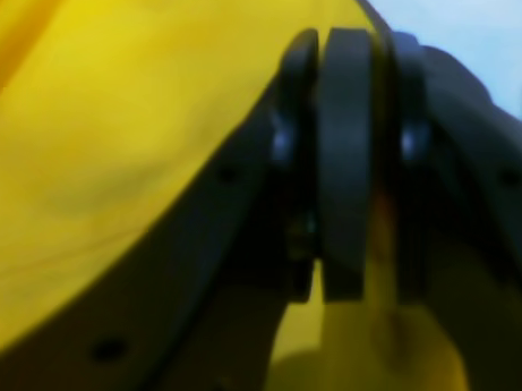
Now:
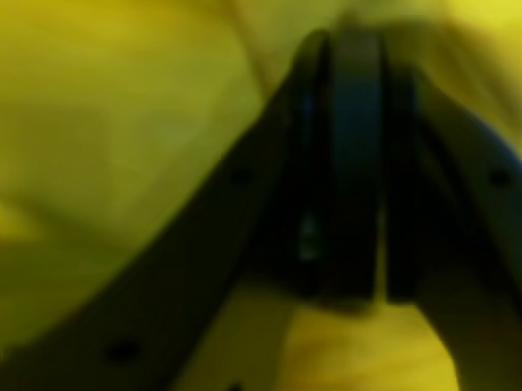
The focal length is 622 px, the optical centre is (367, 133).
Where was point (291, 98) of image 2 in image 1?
on the gripper
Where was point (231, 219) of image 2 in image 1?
on the gripper
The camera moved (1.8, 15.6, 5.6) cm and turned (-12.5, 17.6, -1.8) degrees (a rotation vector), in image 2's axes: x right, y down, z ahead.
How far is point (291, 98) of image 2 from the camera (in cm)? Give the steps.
Match in image 1: it moves with the camera, so can't triangulate
Depth by eye ≈ 9.6 cm
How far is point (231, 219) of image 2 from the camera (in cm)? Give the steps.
Match in image 1: it moves with the camera, so can't triangulate
Depth by eye ≈ 7.7 cm
